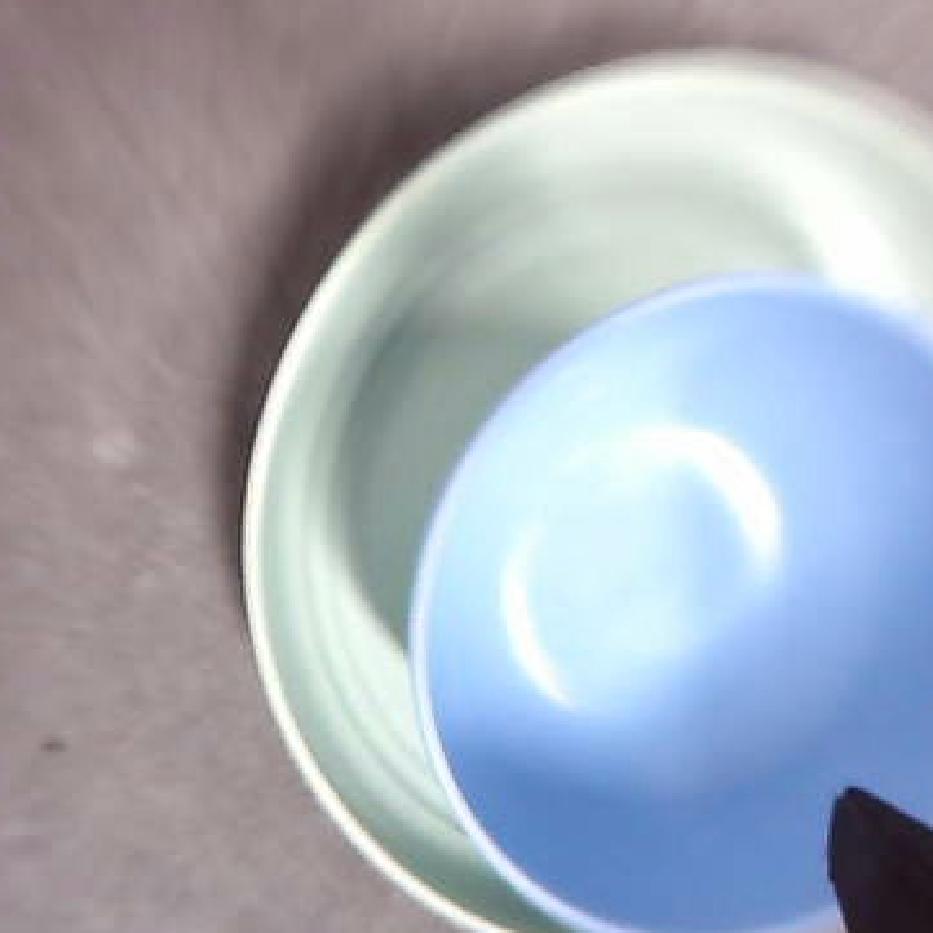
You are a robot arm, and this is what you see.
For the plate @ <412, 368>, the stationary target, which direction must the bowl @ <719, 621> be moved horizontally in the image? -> left
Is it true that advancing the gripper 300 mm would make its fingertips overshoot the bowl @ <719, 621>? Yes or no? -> Yes
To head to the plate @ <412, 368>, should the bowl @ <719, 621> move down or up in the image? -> up
